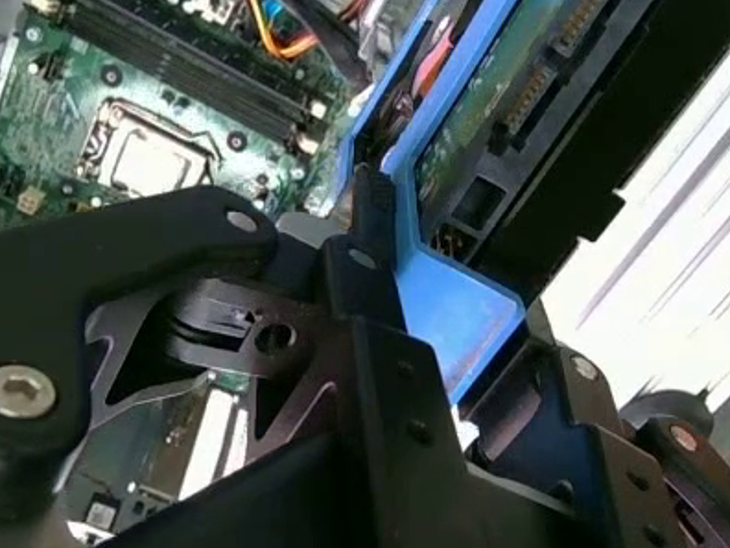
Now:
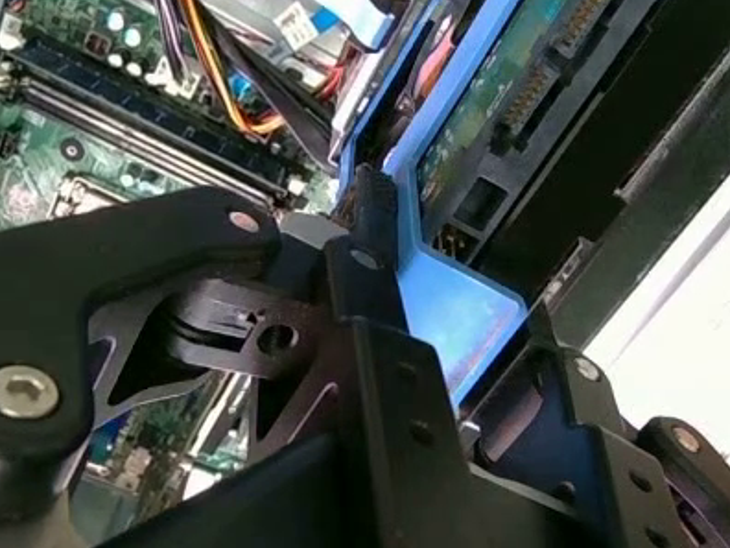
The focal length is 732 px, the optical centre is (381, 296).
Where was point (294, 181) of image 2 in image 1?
[316, 105]
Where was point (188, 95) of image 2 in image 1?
[223, 21]
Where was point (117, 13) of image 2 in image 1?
out of view
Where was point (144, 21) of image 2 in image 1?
out of view
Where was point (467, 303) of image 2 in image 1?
moved
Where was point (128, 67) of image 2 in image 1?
out of view
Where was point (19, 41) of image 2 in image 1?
out of view
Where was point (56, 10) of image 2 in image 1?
out of view
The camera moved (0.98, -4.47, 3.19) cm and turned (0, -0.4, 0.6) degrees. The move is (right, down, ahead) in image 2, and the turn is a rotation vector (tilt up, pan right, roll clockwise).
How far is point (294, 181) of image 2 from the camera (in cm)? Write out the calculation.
Match in image 1: (316, 105)
Lens distortion: small
Without the rotation = (316, 105) rotated by (0, 0.4, -0.6) degrees = (319, 106)
Disparity in y = 106 - 181 = -75 px
Pixels from centre = 106 - 296 = -190 px
Depth = (focal length · move down - pixels from centre · move ahead) / disparity = (732 · (-4.47) - (-190) · 3.19) / (-75) = (-3272.04 - (-606.1)) / (-75) = -2665.94 / (-75) = 35.5 cm
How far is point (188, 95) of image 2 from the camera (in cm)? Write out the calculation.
Match in image 1: (223, 21)
Lens distortion: small
Without the rotation = (223, 21) rotated by (0, 0.4, -0.6) degrees = (225, 23)
Disparity in y = 23 - 95 = -72 px
Pixels from centre = 23 - 296 = -273 px
Depth = (focal length · move down - pixels from centre · move ahead) / disparity = (732 · (-4.47) - (-273) · 3.19) / (-72) = (-3272.04 - (-870.87)) / (-72) = -2401.17 / (-72) = 33.3 cm
